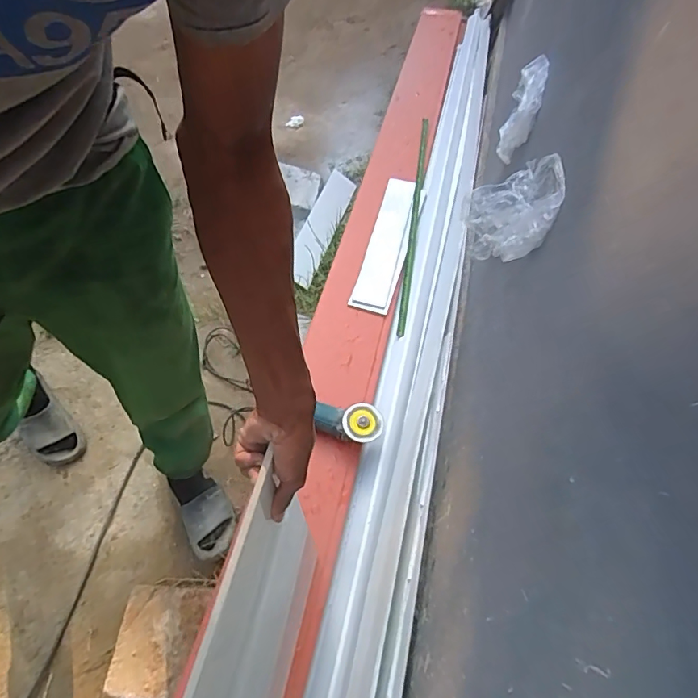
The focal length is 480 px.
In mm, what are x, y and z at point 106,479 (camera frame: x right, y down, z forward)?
(-622, 333, 1207)

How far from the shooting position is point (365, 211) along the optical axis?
5.524 feet

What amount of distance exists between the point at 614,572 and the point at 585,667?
8.2 cm

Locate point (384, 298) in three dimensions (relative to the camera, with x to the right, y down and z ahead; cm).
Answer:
(10.4, -15.0, 141.3)

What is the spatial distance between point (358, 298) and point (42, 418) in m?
0.925

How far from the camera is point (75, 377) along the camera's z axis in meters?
1.348

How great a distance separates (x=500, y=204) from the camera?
3.248 feet

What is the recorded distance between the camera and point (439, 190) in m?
1.687

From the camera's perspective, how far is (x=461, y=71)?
215.0 cm

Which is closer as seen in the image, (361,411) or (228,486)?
(361,411)

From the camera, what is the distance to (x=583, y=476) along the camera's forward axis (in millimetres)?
463

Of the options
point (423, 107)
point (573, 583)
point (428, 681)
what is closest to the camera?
point (573, 583)

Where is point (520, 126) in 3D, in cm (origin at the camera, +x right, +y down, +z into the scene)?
(40.3, -52.7, 112.0)

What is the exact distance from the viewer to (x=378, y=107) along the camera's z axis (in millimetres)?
2221

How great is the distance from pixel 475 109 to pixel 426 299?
3.303 ft

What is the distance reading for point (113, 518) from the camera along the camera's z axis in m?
1.167

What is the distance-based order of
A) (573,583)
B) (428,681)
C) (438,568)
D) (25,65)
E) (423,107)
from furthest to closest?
(423,107) > (438,568) > (428,681) > (573,583) > (25,65)

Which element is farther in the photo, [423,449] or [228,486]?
[228,486]

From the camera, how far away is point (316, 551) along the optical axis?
1033 mm

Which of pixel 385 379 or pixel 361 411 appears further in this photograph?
pixel 385 379

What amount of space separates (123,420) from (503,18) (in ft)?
7.519

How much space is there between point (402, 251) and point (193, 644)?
1173 mm

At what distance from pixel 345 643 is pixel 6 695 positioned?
0.711 metres
